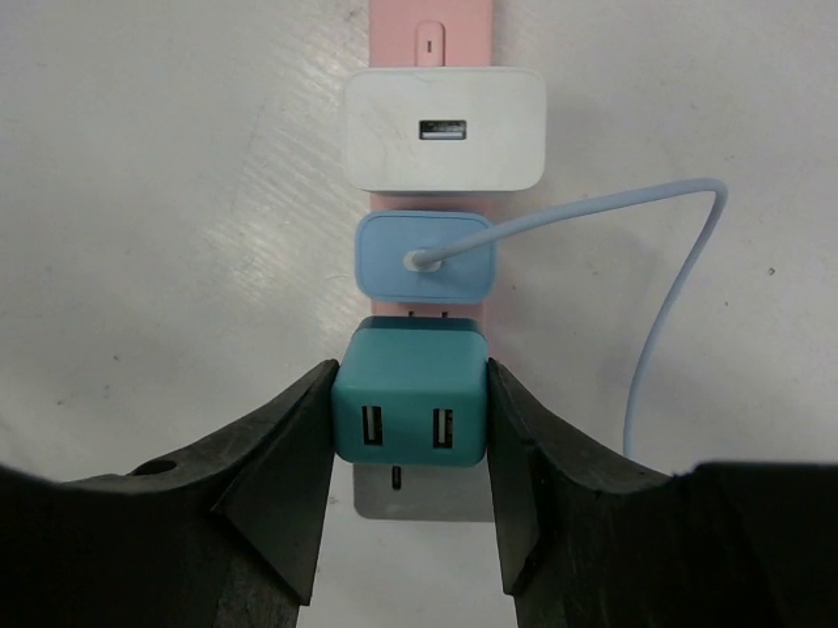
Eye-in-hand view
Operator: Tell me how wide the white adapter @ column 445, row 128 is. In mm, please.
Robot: approximately 31 millimetres
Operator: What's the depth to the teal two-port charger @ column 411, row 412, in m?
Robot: approximately 0.126 metres
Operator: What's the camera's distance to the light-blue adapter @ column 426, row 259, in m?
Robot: approximately 0.151 metres
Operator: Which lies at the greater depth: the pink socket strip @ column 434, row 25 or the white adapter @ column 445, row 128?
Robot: the pink socket strip
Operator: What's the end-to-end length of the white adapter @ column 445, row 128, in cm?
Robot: approximately 5.2 centimetres
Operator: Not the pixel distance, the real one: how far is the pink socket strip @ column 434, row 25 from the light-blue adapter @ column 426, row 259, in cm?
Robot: approximately 9.0 centimetres
